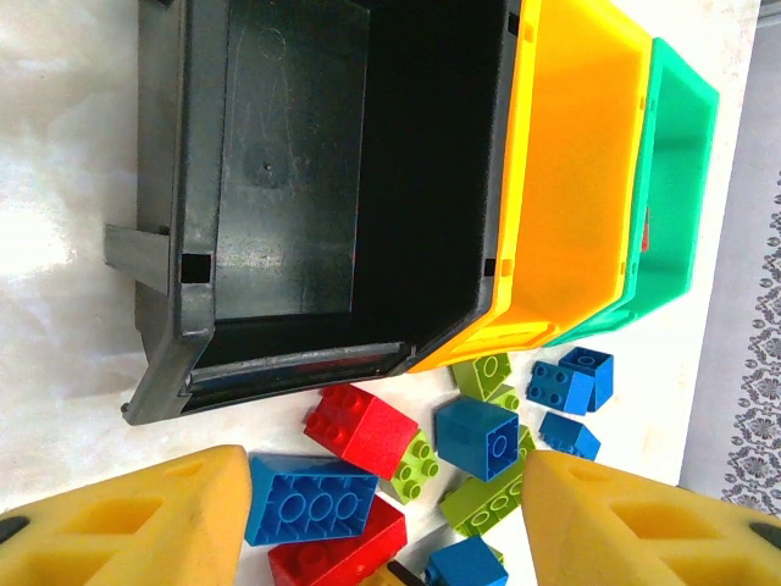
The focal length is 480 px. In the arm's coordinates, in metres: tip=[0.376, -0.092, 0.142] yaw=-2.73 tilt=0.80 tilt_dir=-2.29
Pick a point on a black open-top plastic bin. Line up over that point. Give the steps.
Black open-top plastic bin: at (294, 183)
Spot straight below the gripper: (215, 378)
Error right in the picture ≈ 0.057 m
Error up in the picture ≈ 0.067 m
Picture right, in the arm's axes = (cos(yaw), sin(yaw)) = (cos(-2.73), sin(-2.73)) = (-0.916, -0.400)
Picture up, in the arm's axes = (-sin(yaw), cos(yaw)) = (0.400, -0.916)
Move = error right · picture right + error up · picture up = 0.057 · (-0.916, -0.400) + 0.067 · (0.400, -0.916) = (-0.025, -0.084) m
Target = tip + move = (0.376, -0.092) + (-0.025, -0.084) = (0.351, -0.176) m
Distance to move = √((-0.025)² + (-0.084)²) = 0.088 m
Already lined up (within 0.02 m)? 0.088 ≥ 0.02, so no
